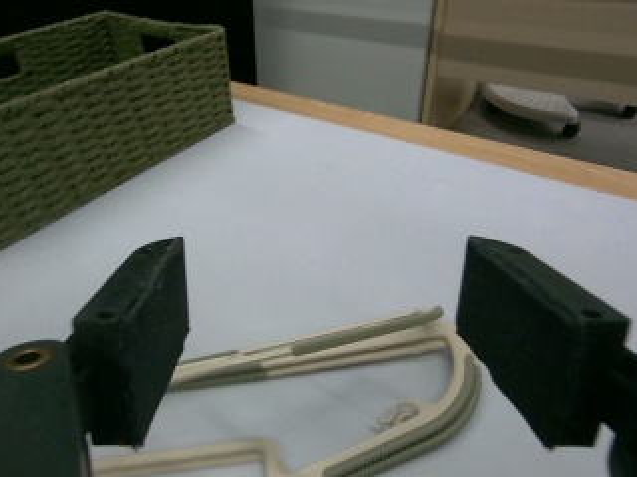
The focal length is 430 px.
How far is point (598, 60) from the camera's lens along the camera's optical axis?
4.096ft

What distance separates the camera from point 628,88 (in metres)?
1.247

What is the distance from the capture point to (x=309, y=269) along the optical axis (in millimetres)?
358

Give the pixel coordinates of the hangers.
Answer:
(363, 344)

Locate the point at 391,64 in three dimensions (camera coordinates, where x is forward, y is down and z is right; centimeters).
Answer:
(154.4, -61.4, 25.3)

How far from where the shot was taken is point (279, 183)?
0.460m

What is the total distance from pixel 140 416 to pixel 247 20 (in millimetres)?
1615

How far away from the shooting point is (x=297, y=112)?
63.7cm

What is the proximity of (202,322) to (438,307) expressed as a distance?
0.172m

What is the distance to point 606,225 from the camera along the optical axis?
1.294 ft

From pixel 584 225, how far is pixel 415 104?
1279mm

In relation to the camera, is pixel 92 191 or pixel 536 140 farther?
pixel 536 140

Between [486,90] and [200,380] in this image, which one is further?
[486,90]

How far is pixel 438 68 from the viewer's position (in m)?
1.506

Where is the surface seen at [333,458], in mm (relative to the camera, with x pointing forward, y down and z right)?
(234, 119, 8)

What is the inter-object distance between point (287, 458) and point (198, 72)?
43.1 cm

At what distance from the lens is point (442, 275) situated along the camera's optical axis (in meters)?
0.351

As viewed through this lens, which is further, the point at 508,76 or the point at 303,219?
the point at 508,76
